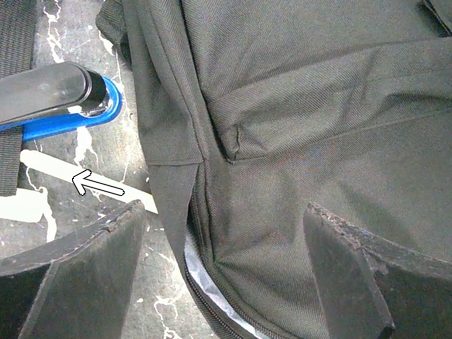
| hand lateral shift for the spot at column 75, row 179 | left by 11.8 centimetres |
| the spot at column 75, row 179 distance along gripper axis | 6.7 centimetres |
